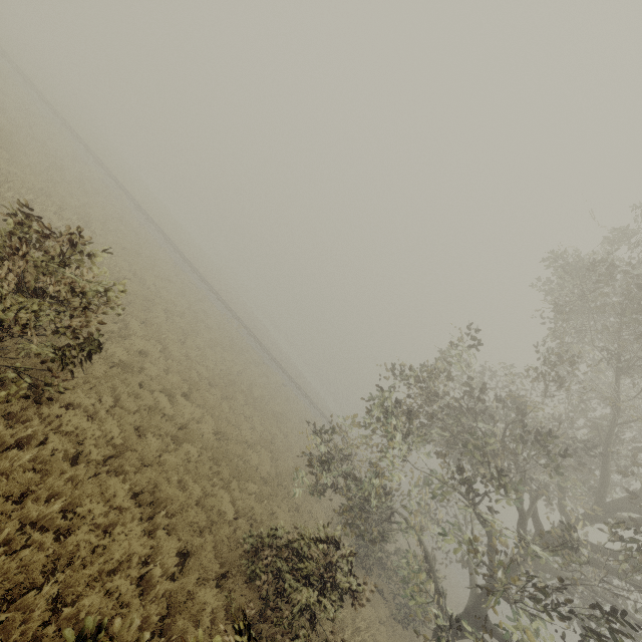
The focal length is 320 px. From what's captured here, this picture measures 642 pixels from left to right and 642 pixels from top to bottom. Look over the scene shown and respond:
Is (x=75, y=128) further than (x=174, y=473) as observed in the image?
Yes

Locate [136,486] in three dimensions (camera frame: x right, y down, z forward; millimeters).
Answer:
(-4023, 3606, 7016)

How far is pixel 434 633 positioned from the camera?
975 cm

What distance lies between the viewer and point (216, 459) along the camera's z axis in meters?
10.2

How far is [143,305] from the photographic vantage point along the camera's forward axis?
541 inches

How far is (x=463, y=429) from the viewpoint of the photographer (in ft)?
35.7

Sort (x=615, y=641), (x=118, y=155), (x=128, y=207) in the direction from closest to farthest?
1. (x=615, y=641)
2. (x=128, y=207)
3. (x=118, y=155)

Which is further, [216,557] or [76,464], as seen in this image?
[216,557]

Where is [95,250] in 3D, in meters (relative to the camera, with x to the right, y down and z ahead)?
(-4.03, -1.27, 5.75)

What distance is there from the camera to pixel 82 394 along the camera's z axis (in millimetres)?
7379

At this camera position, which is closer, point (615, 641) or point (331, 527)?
point (615, 641)

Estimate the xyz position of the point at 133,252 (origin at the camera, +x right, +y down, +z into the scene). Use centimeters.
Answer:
(-1038, -381, 1781)

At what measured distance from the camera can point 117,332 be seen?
35.0ft

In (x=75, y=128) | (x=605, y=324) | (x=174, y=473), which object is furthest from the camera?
(x=75, y=128)

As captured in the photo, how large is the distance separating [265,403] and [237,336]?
8.06 metres

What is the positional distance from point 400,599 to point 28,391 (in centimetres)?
1918

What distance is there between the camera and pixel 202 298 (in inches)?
997

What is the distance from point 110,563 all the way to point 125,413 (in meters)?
3.72

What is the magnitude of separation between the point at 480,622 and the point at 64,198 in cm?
2193
